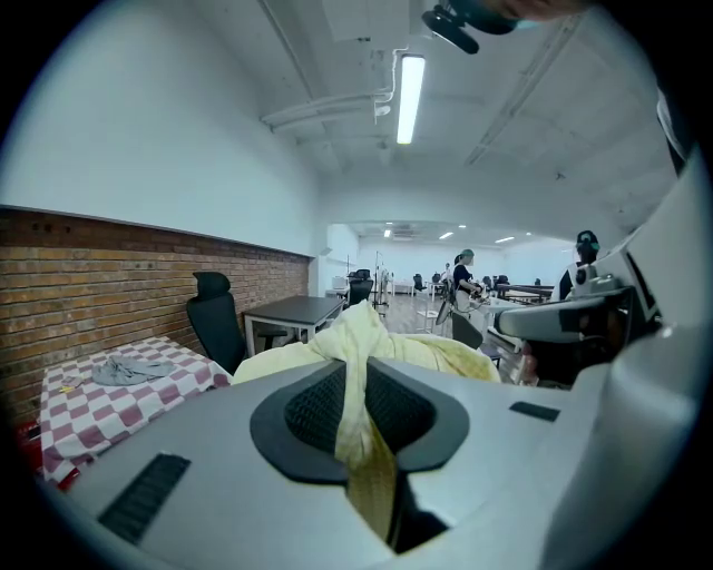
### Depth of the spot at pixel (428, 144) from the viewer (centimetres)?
216.5 cm

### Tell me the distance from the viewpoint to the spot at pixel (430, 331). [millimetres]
2906 mm

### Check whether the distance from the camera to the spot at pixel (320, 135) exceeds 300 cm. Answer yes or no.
no

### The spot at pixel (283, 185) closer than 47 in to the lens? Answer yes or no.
no

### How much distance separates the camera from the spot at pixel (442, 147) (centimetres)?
217.8 cm

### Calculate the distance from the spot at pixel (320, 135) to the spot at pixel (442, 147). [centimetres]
199.5 cm

